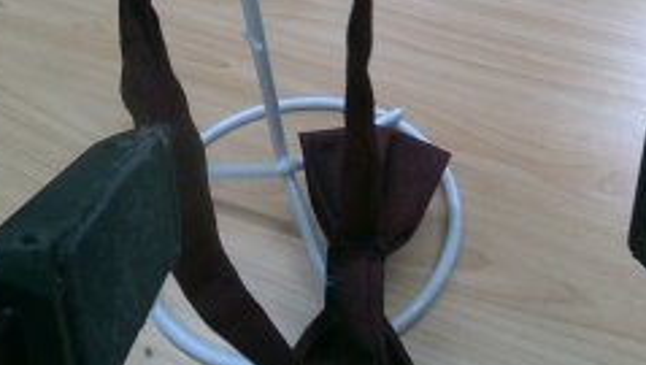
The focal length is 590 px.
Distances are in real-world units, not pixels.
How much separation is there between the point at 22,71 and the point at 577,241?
1.043 ft

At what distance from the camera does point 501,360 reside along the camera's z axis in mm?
206

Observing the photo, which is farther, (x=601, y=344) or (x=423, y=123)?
(x=423, y=123)

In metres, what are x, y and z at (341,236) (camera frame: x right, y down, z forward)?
(0.007, 0.018, 0.197)

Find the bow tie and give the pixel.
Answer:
(360,250)

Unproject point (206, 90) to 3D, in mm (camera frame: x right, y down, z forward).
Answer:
(-62, -50, 317)

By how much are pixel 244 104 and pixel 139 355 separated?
13.3cm

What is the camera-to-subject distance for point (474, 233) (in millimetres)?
237

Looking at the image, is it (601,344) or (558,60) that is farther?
(558,60)

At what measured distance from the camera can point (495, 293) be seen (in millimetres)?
221

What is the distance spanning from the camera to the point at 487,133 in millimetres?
268

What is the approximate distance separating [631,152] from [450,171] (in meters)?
0.080

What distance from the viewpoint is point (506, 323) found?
214 millimetres

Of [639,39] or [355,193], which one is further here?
[639,39]

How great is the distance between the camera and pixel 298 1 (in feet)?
1.168

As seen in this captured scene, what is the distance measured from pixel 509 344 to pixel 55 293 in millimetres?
176

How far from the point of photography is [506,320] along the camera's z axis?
214 millimetres

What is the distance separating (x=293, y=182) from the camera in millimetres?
242
